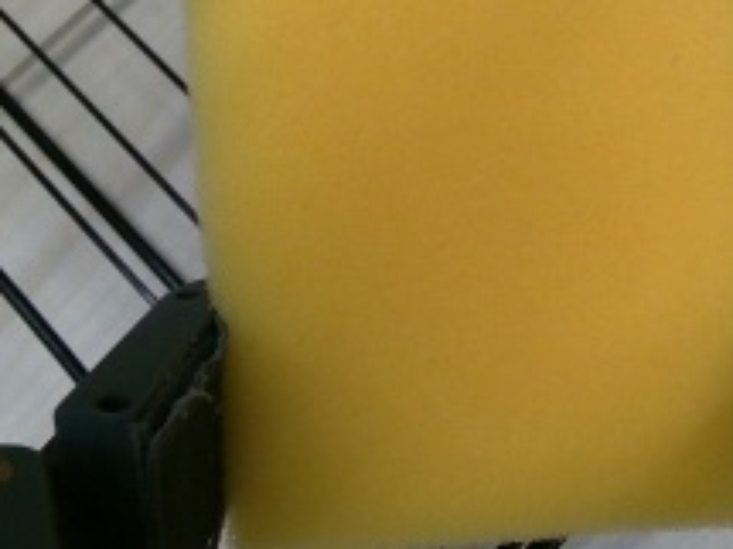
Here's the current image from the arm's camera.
- Compute the depth of the point at (x=294, y=35) in camera coordinates. Give it in centimetres. Just the number.
= 8.6
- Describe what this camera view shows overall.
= A large, smooth yellow block, probably foam, fills most of the view. A dark gripper finger with worn padding sits against its left side. Behind them, thin black bars run diagonally over a pale surface.
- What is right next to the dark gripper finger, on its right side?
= A big yellow block that looks like foam is right next to the gripper finger.
- Compare the depth of the point at (x=172, y=110) and the yellow rectangular foam sponge at (x=489, y=199); which is closer to the camera?
= yellow rectangular foam sponge at (x=489, y=199)
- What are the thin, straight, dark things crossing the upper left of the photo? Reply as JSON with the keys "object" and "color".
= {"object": "wires or thin bars", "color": "black"}
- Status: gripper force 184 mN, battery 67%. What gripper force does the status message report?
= 184 mN
